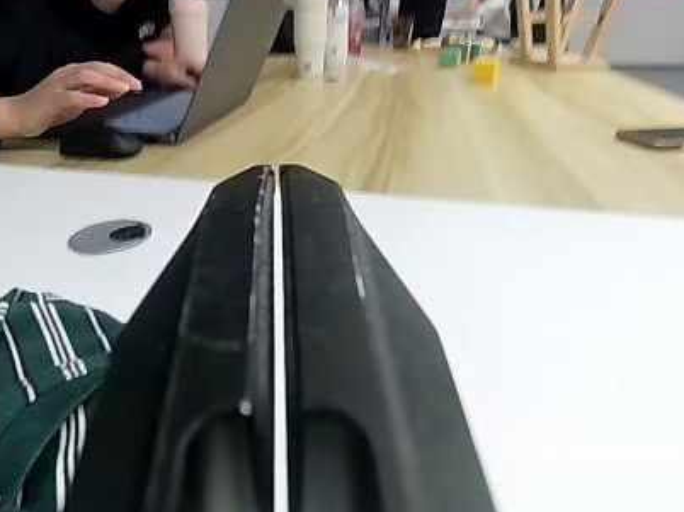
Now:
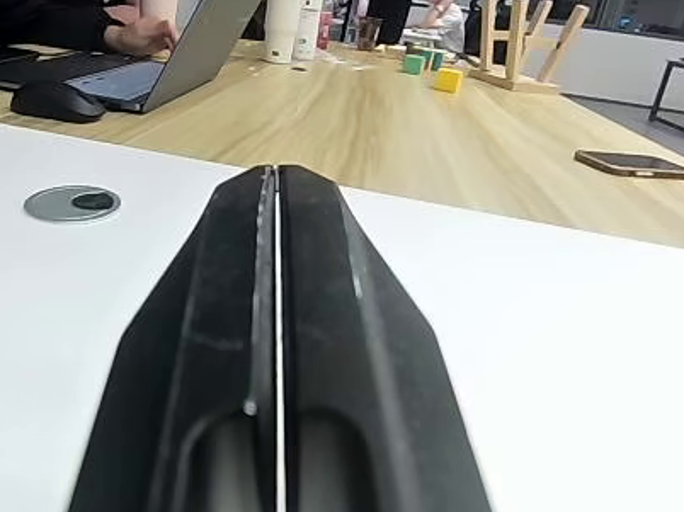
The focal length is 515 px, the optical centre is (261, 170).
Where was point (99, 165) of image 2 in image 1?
[132, 198]
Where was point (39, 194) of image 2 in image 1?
[81, 232]
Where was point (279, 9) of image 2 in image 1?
[306, 23]
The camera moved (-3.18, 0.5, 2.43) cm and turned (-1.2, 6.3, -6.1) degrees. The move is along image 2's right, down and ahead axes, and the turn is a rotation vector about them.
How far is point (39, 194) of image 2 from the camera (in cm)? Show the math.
Match in image 1: (81, 232)
Lens distortion: small
With the camera's turn undone = (81, 232) rotated by (1.2, -6.3, 6.1) degrees = (10, 200)
Parallax in x = 10 - 39 = -29 px
Pixels from centre = 10 - 261 = -251 px
Depth = (focal length * move right - pixels from centre * move ahead) / parallax = (515 * (-3.18) - (-251) * 2.43) / (-29) = (-1637.7 - (-609.93)) / (-29) = -1027.77 / (-29) = 35.4 cm
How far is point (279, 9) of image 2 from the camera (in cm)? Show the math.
Match in image 1: (306, 23)
Lens distortion: small
With the camera's turn undone = (306, 23) rotated by (1.2, -6.3, 6.1) degrees = (265, 15)
Parallax in x = 265 - 279 = -14 px
Pixels from centre = 265 - 261 = 4 px
Depth = (focal length * move right - pixels from centre * move ahead) / parallax = (515 * (-3.18) - 4 * 2.43) / (-14) = (-1637.7 - 9.72) / (-14) = -1647.42 / (-14) = 117.7 cm
